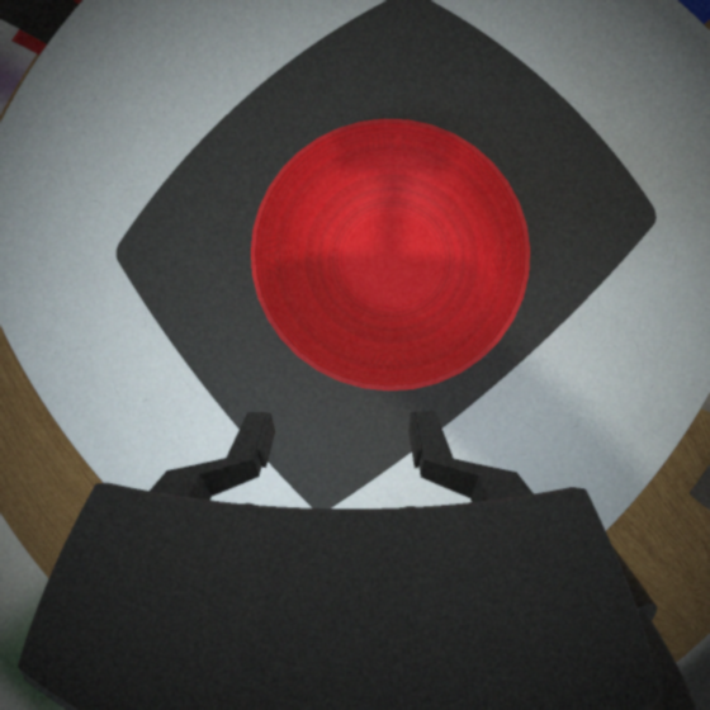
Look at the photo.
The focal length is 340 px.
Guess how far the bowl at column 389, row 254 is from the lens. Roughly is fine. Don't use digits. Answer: Two hundred fifty-one millimetres
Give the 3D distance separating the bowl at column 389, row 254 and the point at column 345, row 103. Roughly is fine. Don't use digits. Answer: One hundred forty-nine millimetres
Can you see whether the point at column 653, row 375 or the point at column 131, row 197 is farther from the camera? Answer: The point at column 131, row 197
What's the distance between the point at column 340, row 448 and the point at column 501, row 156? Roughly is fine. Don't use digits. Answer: Two hundred eighty-four millimetres
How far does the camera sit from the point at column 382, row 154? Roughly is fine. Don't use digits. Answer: Two hundred sixteen millimetres
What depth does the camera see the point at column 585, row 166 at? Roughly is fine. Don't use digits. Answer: Two hundred seventeen millimetres
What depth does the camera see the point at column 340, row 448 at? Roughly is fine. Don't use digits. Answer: Two hundred eighty-two millimetres
